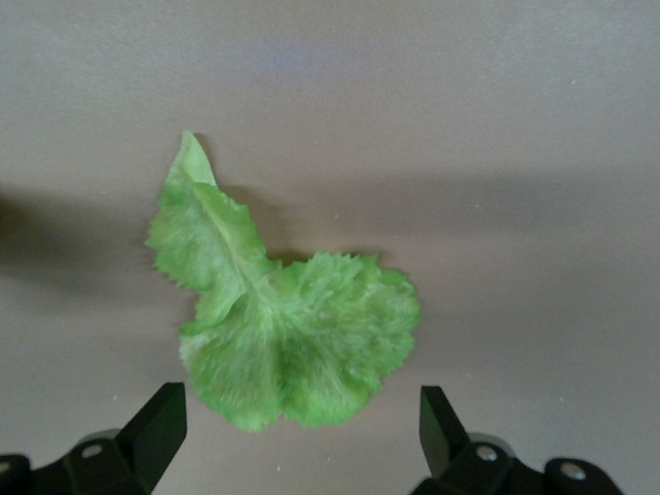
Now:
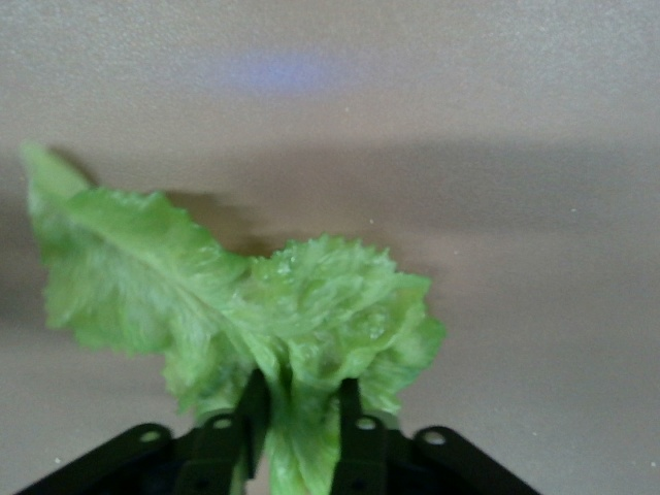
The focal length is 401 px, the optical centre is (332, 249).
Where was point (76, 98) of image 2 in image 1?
[143, 137]
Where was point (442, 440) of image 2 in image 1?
on the gripper
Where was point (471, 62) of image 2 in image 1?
[399, 107]
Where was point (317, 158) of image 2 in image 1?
[300, 172]
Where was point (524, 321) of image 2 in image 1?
[453, 284]
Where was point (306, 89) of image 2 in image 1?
[291, 127]
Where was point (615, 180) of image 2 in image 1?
[506, 182]
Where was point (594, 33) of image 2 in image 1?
[478, 87]
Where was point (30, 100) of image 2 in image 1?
[113, 139]
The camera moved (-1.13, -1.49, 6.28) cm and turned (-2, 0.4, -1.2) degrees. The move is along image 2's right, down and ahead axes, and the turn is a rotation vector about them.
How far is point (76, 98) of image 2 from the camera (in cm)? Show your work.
In image 1: (143, 137)
Lens distortion: small
Corrected for the turn = (143, 137) rotated by (2, -0.4, 1.2) degrees = (140, 117)
Disparity in x = 140 - 76 = 64 px
Pixels from centre = 140 - 332 = -192 px
Depth = (focal length × move right - pixels from centre × move ahead) / disparity = (401 × (-1.13) - (-192) × 6.28) / 64 = (-453.13 - (-1205.76)) / 64 = 752.63 / 64 = 11.8 cm
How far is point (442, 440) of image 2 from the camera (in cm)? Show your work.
In image 1: it moves with the camera, so can't triangulate
Estimated depth ≈ 10.7 cm
